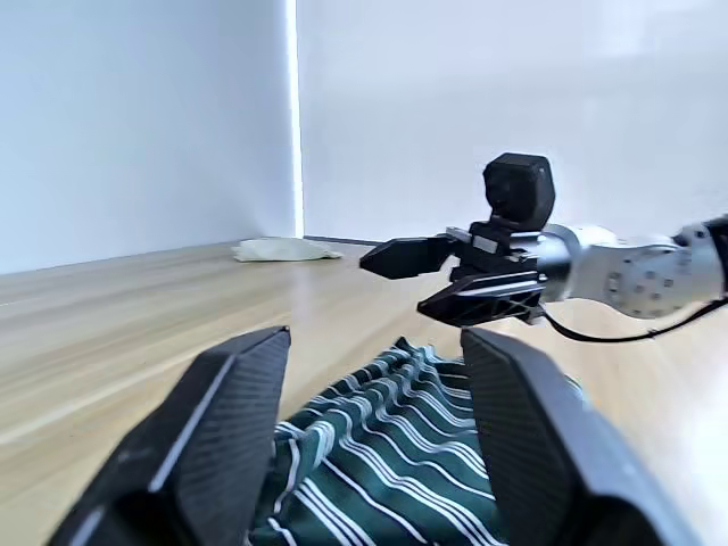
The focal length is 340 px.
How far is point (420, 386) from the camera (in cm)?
27.8
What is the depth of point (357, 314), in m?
0.451
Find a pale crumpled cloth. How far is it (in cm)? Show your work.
Pixel: (286, 250)
Edges: (232, 250), (329, 248)
Apparent size = sqrt((329 - 232)**2 + (250 - 248)**2) = 97 px
Real size ~ 20.8 cm
Depth = focal length * real size / apparent size = 340 * 20.8 / 97 = 72.9 cm
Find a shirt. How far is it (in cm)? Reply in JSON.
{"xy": [393, 432], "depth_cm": 22.1}
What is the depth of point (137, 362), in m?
0.321
